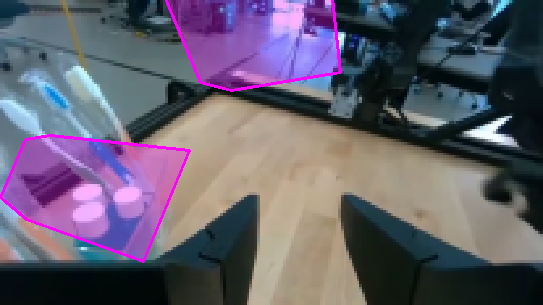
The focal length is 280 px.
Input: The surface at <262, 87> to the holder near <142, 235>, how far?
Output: Approximately 49.6 cm.
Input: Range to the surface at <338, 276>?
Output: Approximately 30.3 cm.
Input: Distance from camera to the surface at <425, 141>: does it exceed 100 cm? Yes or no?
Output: No.
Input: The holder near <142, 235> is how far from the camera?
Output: Approximately 24.8 cm.
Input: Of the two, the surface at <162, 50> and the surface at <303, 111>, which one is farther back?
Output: The surface at <162, 50>.
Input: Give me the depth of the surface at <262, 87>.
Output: Approximately 67.3 cm.
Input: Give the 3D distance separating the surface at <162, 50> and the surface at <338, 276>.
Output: Approximately 377.2 cm.
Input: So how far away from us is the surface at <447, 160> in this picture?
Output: Approximately 53.1 cm.
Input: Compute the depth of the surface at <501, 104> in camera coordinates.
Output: Approximately 34.9 cm.
